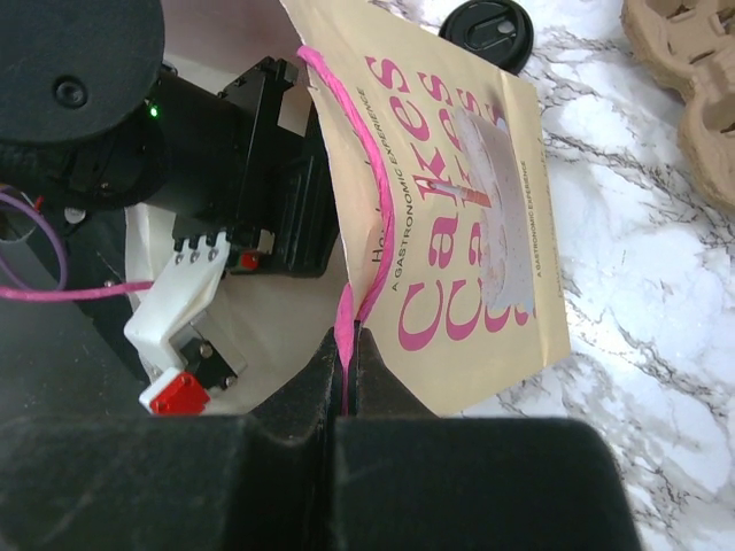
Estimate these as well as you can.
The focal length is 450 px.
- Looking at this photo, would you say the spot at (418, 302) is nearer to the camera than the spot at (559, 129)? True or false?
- true
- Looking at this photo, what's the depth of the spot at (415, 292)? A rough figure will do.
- As far as I can tell, the spot at (415, 292) is 167 millimeters from the camera.
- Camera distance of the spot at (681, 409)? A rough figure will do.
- As far as I can tell, the spot at (681, 409) is 362 millimeters from the camera.
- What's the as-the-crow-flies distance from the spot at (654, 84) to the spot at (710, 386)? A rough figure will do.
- The vector from the spot at (654, 84) to the spot at (710, 386) has a length of 261 millimeters.
